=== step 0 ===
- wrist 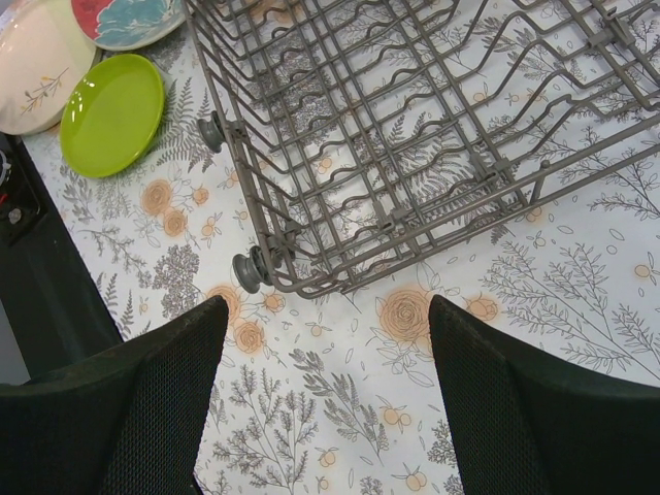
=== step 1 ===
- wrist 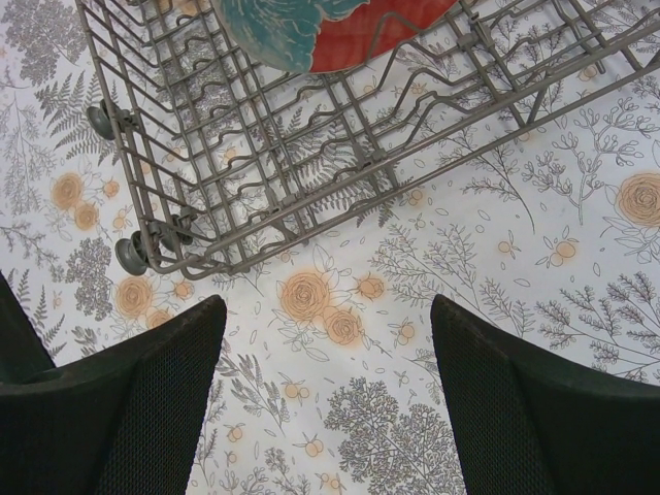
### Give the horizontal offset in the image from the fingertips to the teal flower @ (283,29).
Approximately 34 millimetres to the left.

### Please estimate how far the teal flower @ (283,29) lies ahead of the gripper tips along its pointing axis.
234 millimetres ahead.

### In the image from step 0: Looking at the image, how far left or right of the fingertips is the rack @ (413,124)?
Roughly 71 millimetres to the right.

